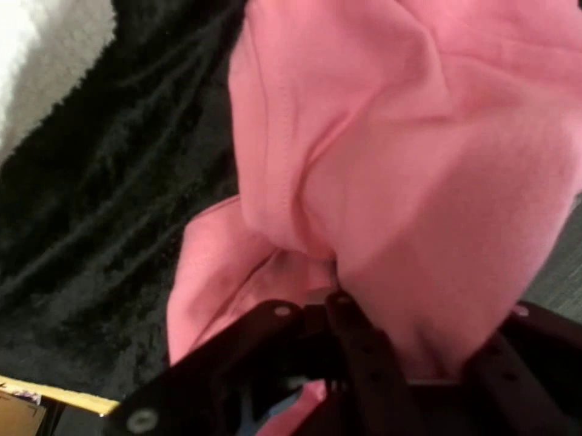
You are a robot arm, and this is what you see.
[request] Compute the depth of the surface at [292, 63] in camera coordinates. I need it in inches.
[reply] Approximately 5.7 in.
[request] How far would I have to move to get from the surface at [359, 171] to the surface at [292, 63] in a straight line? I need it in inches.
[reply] About 1.6 in, straight-line.
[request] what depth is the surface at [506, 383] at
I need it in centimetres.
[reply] Roughly 8.6 cm.
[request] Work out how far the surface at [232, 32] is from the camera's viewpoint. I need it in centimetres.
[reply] Maybe 15.7 cm.
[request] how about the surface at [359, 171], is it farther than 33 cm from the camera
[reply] No.
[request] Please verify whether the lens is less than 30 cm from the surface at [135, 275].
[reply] Yes.
